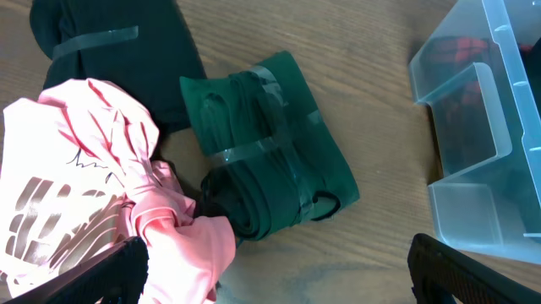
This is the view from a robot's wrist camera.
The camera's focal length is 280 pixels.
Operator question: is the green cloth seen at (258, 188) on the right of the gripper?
no
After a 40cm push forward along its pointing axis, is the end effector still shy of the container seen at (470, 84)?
no
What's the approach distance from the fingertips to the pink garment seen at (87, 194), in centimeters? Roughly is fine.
~11cm
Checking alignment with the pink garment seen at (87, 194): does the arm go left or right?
left
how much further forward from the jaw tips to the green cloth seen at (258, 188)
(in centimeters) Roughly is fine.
~12cm
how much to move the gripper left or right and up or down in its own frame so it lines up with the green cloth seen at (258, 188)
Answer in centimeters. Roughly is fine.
1cm left and 6cm down
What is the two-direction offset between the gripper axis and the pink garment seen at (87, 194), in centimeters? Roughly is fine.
15cm left and 6cm down
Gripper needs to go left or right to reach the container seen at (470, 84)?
right
